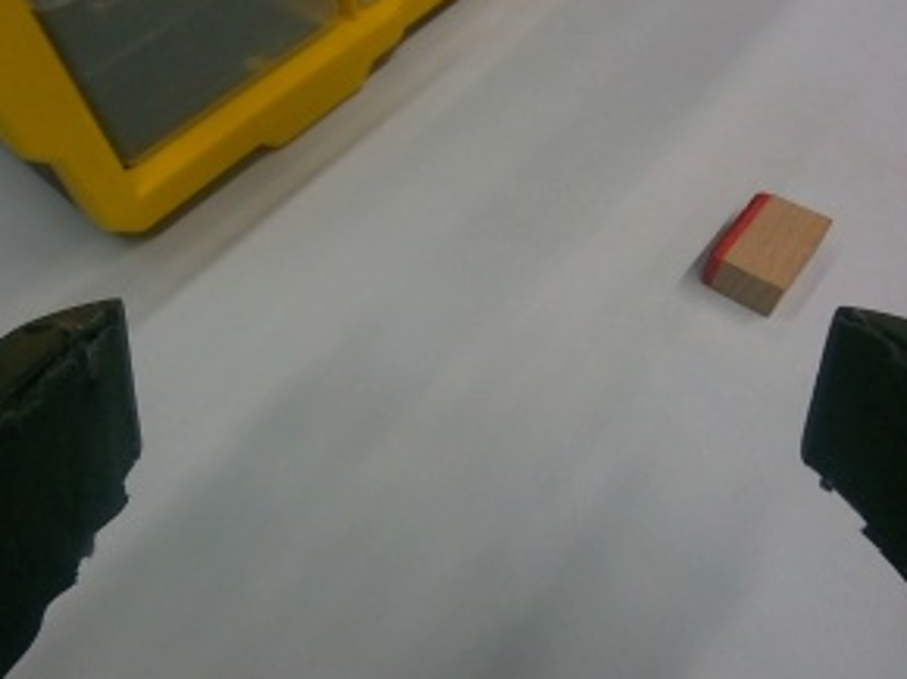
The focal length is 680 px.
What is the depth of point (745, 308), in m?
0.22
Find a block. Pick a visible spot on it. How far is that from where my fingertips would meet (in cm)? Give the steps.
Where the fingertips would meet: at (464, 349), depth ~ 11.4 cm
Block: at (767, 251), depth ~ 21.0 cm
Forward = object depth - fingertip depth = 21.0 - 11.4 = 9.6 cm
Right of the fingertips ~ 10.3 cm
Down from the fingertips ~ -2.4 cm
Straight-line distance = sqrt(forward**2 + right**2 + down**2) = sqrt(9.6**2 + 10.3**2 + (-2.4)**2) = 14.3 cm
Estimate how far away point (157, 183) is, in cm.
24.5
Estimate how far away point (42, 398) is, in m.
0.07
